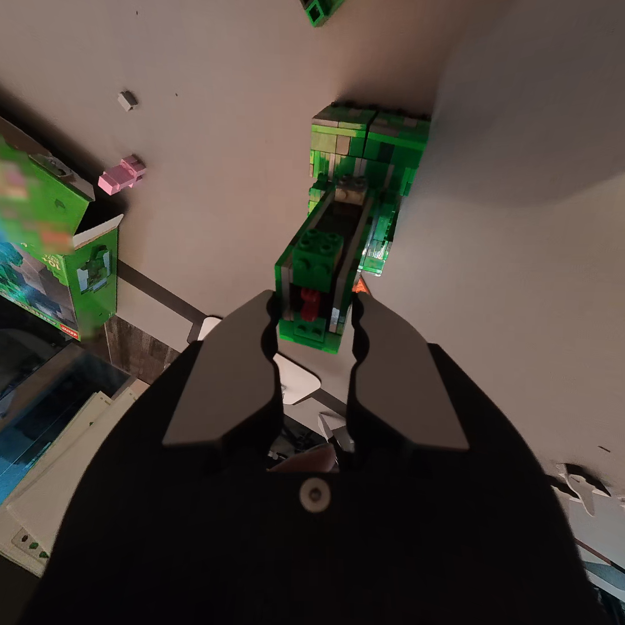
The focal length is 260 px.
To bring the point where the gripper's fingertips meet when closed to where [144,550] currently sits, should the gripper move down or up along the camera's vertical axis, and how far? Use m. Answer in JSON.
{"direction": "down", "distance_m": 0.048}

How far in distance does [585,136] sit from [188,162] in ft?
0.964

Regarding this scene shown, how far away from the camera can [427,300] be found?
0.269 metres

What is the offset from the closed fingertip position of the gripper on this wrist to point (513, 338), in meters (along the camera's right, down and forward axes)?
(0.204, 0.036, 0.122)

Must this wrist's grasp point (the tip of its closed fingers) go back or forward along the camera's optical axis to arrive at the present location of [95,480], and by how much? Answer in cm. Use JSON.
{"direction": "back", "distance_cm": 8.9}

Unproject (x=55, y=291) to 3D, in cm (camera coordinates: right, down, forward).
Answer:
(-34.7, -2.8, 35.4)

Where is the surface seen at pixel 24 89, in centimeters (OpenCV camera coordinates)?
(-27.1, -21.0, 24.7)

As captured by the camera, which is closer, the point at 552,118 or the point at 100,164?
the point at 552,118

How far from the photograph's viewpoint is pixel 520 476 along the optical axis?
5.6 cm

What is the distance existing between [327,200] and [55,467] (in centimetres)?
45.3

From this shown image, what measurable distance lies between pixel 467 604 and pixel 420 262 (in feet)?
0.774

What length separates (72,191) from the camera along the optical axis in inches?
10.40

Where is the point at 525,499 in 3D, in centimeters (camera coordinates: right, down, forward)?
(4.3, 3.8, 5.3)

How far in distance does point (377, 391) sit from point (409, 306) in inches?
8.84

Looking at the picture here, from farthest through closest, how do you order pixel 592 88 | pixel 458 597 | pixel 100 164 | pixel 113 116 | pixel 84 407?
pixel 84 407, pixel 100 164, pixel 113 116, pixel 592 88, pixel 458 597

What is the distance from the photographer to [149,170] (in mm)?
266

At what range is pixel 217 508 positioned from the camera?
4.7cm

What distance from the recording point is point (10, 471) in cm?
249.2

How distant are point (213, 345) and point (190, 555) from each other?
0.190 ft

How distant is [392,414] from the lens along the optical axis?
0.225ft

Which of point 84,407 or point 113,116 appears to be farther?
point 84,407

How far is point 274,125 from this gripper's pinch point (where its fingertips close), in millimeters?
150

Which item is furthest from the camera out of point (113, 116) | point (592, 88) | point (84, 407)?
point (84, 407)

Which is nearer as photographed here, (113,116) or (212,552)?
(212,552)

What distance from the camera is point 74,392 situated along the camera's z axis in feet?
9.891

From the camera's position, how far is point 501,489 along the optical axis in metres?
0.054

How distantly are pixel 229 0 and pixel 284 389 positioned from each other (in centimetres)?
48.9
